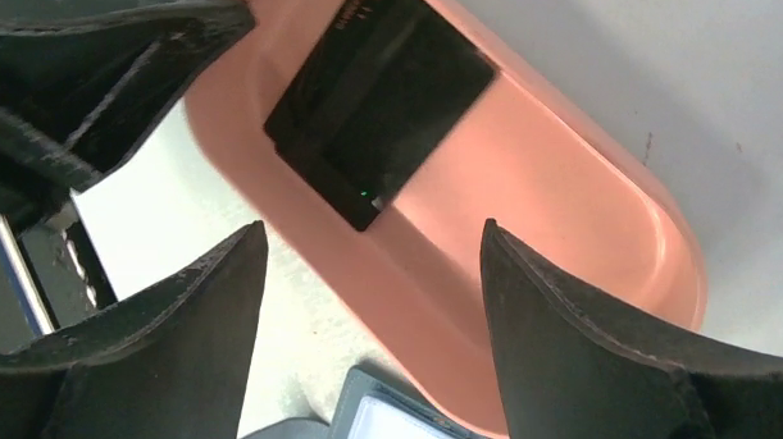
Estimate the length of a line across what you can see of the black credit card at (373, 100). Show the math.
Physical size ≈ 6.4 cm
Edges: (312, 49), (433, 151)
Size in pixels = √((433 − 312)² + (151 − 49)²) = 158 px
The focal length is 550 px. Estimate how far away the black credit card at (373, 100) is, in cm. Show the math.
Depth = focal length × physical size / size in pixels = 550 × 6.4 / 158 = 22.3 cm
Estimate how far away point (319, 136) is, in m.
0.23
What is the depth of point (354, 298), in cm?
20.4
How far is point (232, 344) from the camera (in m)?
0.11
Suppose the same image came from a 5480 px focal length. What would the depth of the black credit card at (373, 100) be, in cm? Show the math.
Depth = focal length × physical size / size in pixels = 5480 × 6.4 / 158 = 222.0 cm
